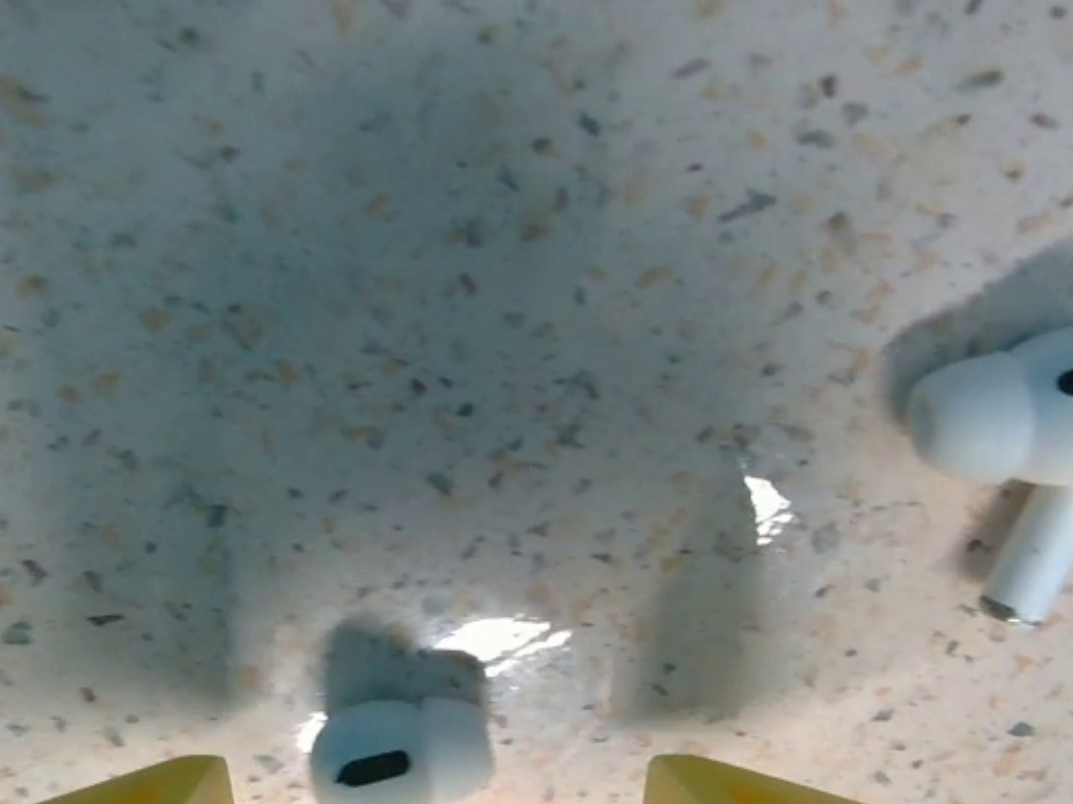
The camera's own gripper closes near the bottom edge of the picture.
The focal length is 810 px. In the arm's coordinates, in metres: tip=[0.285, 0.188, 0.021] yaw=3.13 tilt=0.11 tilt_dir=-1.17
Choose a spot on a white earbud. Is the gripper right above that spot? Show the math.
White earbud: pixel (388, 761)
Where the gripper would land: (437, 793)
Error right in the image ~ -0.005 m
Error up in the image ~ 0.005 m
Image right, in the arm's axes = (cos(yaw), sin(yaw)) = (cos(3.13), sin(3.13)) = (-1.000, 0.012)
Image up, in the arm's axes = (-sin(yaw), cos(yaw)) = (-0.012, -1.000)
Move = error right * image right + error up * image up = -0.005 * (-1.000, 0.012) + 0.005 * (-0.012, -1.000) = (0.005, -0.005) m
New position = tip + move = (0.285, 0.188) + (0.005, -0.005) = (0.290, 0.183) m
Length of the move = sqrt(0.005**2 + (-0.005)**2) = 0.007 m
Lined up (within 0.02 m)? 0.007 < 0.02, so yes
